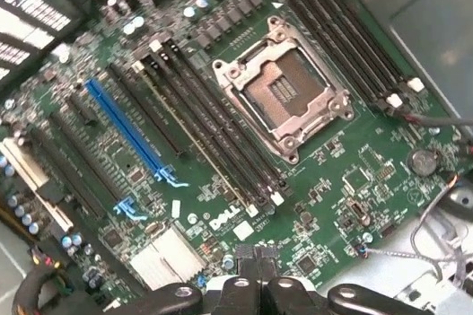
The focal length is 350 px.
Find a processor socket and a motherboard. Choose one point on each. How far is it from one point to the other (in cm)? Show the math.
Processor socket: at (282, 86), depth ≈ 27.9 cm
Motherboard: at (220, 113), depth ≈ 28.0 cm
Difference across the image ≈ 5.3 cm
Depth difference = 28.0 − 27.9 = 0.1 cm
Straight-line distance = √(difference across the image² + depth difference²) = √(5.3² + 0.1²) = 5.3 cm
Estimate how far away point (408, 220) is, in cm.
28.4
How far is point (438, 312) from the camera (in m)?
0.202
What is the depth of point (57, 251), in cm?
27.5
